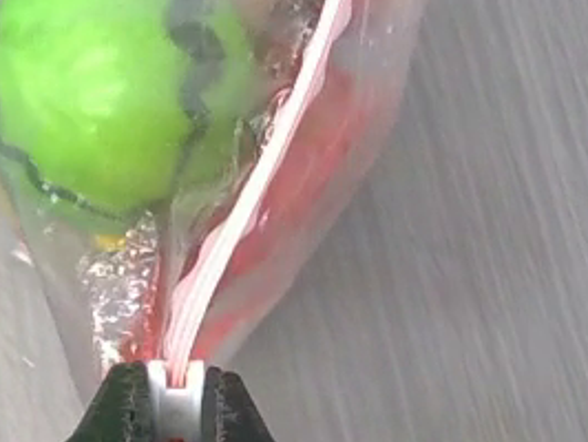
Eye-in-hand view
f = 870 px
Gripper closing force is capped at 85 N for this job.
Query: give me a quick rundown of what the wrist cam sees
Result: A clear plastic bag with a bright green item and some reddish stuff inside is lying on a grey streaked surface. A pale strip runs along the bag down to the gripper at the bottom edge, which has dark outer parts and a white middle.
Query: Is distance camera to the point at [489, 200] smaller than 21 cm? Write 1 for yes and 0 for no.
Result: 0
Query: Does the point at [549, 398] or the point at [67, 208] sit farther from the camera?
Result: The point at [549, 398].
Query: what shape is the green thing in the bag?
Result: It looks rounded, like a ball.
Query: The point at [184, 140] to the spot @ [253, 200], how far? Roughly is fine.
Result: 9 cm.
Query: Give me the depth of the spot @ [253, 200]. Roughly is fine.
Result: 15 cm.
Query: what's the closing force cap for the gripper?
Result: The cap is 85 N.
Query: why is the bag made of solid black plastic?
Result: It isn't, the bag is see-through.
